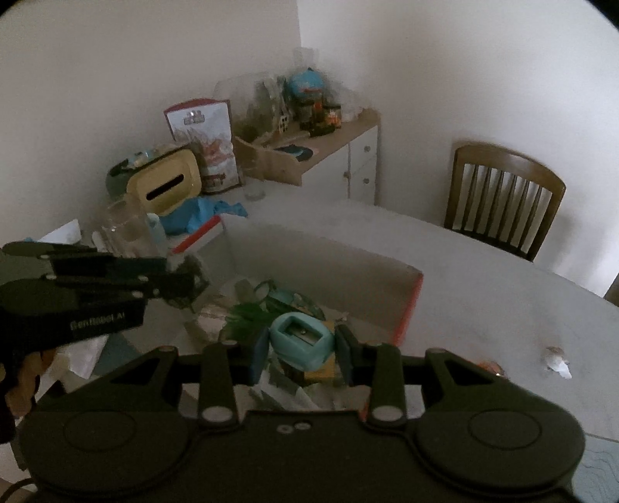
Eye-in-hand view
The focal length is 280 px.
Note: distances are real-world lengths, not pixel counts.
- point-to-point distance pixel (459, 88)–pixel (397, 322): 36 inches
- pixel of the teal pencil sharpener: (302, 341)
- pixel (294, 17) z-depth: 33 inches
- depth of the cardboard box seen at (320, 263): 13 inches
